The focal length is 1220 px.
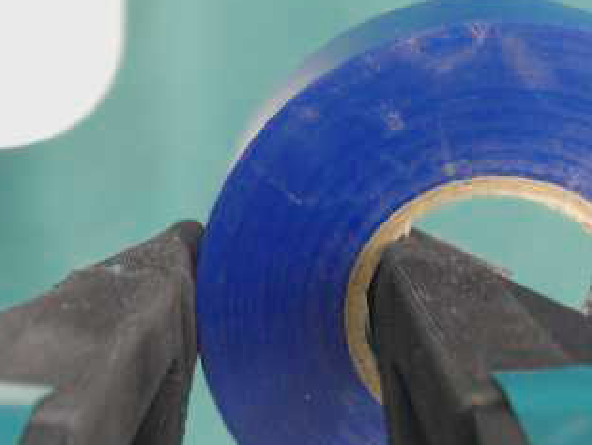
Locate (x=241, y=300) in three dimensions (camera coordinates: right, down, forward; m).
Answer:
(-0.007, 0.010, 0.150)

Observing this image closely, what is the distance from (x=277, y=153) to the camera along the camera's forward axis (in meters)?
0.143

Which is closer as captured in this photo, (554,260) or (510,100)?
(510,100)

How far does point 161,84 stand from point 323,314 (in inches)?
8.74

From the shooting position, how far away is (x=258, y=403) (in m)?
0.156

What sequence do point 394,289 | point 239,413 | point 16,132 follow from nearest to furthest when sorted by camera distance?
point 394,289, point 239,413, point 16,132

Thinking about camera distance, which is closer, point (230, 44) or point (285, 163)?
point (285, 163)

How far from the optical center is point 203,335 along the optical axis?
0.152 meters

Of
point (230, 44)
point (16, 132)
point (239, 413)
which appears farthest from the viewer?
point (230, 44)

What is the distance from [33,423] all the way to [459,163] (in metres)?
0.068

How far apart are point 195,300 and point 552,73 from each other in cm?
5.3

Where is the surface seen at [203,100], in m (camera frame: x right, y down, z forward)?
(-0.028, -0.037, 0.363)

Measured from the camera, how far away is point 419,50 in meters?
0.138

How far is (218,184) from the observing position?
36.7 cm

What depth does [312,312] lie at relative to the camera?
151 mm

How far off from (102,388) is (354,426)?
2.41 inches

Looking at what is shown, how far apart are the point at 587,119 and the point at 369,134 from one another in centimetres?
2.5

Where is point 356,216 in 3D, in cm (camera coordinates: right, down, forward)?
(0.7, -0.1, 14.6)

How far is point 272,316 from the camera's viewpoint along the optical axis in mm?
151

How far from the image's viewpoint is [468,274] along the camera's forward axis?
131 millimetres

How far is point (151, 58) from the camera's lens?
14.21 inches

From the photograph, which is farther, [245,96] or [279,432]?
[245,96]

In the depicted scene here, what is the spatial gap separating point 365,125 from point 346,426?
0.041 meters
